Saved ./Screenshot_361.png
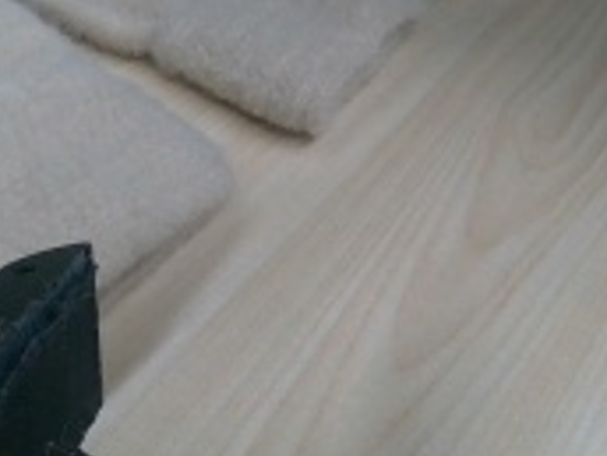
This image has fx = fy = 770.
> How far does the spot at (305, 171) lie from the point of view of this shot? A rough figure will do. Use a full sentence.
Judging by eye, the spot at (305, 171) is 8 inches from the camera.
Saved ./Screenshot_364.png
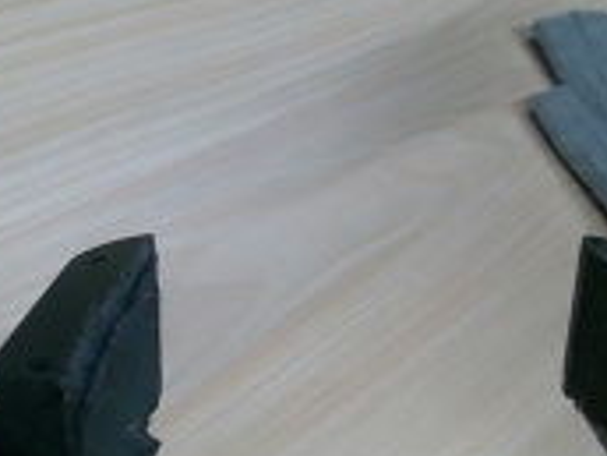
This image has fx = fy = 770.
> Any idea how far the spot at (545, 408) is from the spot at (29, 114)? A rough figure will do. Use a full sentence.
The estimated distance from the spot at (29, 114) to the spot at (545, 408) is 8 inches.
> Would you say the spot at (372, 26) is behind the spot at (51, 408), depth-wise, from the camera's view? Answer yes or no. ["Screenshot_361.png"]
Yes.
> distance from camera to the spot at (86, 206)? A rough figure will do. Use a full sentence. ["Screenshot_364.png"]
Judging by eye, the spot at (86, 206) is 10 inches from the camera.
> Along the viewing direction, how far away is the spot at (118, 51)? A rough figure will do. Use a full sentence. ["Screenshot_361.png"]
The camera's distance to the spot at (118, 51) comes out to 8 inches.
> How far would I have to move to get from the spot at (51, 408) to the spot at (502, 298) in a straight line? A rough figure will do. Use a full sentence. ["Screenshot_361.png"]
Going straight from the spot at (51, 408) to the spot at (502, 298) covers 5 inches.
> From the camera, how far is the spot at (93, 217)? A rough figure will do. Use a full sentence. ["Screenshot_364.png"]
Judging by eye, the spot at (93, 217) is 10 inches from the camera.
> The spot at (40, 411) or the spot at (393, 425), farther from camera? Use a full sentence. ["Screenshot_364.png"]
Out of the spot at (40, 411) and the spot at (393, 425), the one further from the camera is the spot at (393, 425).
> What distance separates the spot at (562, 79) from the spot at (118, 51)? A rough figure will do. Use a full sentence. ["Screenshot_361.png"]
Measured in 3D, the distance from the spot at (562, 79) to the spot at (118, 51) is 5 inches.
